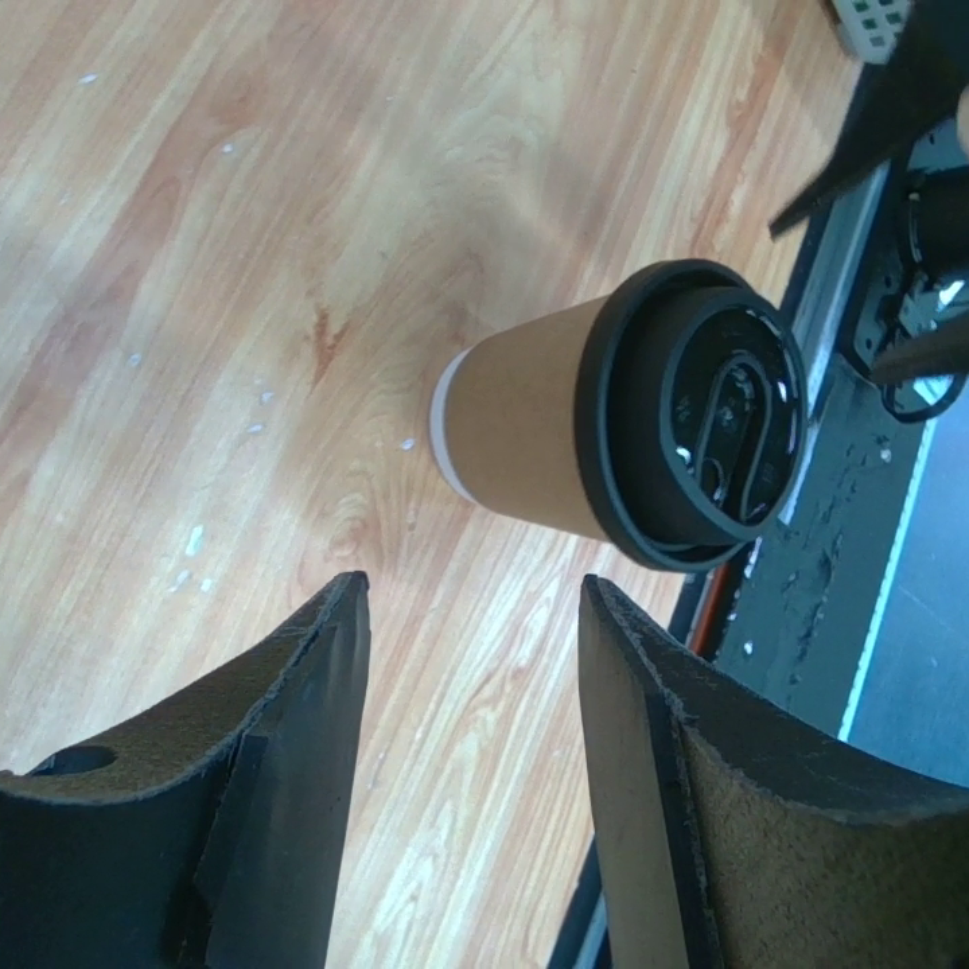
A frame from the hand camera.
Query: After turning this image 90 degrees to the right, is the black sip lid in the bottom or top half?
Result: Bottom
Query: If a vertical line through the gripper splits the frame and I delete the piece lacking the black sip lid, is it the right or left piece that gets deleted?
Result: Left
